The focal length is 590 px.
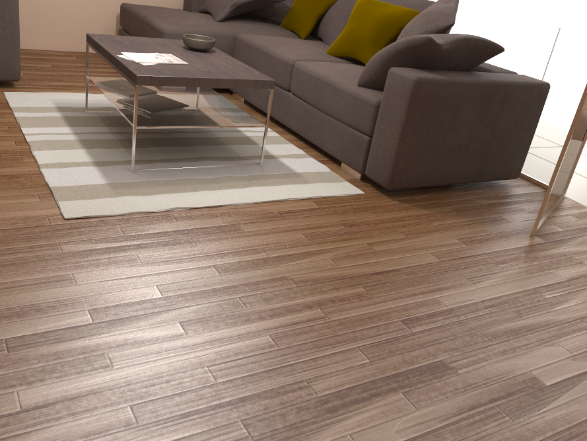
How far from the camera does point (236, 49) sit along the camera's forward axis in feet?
16.6

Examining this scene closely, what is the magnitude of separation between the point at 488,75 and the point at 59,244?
2811mm

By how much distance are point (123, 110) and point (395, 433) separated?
247cm

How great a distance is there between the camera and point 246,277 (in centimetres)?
252

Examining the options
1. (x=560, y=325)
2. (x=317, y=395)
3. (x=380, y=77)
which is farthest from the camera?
(x=380, y=77)

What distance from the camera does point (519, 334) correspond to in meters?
2.47

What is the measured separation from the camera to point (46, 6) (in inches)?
218

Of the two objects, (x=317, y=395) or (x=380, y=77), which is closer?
(x=317, y=395)

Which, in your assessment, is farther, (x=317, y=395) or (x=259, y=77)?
(x=259, y=77)

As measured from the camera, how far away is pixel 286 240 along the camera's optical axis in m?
2.89

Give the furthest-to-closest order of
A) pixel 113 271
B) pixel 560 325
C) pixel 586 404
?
pixel 560 325 > pixel 113 271 > pixel 586 404

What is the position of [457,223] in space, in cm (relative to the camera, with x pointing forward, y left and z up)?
(346, -96, -2)

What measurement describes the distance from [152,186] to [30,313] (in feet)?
4.11

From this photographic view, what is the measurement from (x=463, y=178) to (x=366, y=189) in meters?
0.70

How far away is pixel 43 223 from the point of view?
2641mm

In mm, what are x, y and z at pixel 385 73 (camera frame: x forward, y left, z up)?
(3679, -577, 927)

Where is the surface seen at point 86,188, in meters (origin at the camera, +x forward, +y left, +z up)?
(3.03, 1.07, 0.17)

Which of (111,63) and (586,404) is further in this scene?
(111,63)

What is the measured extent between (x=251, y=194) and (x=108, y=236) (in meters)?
0.93

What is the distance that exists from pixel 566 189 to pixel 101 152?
10.4 ft

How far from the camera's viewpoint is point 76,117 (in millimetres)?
4010

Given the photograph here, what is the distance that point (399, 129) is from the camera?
11.3 feet

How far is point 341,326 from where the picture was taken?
90.9 inches
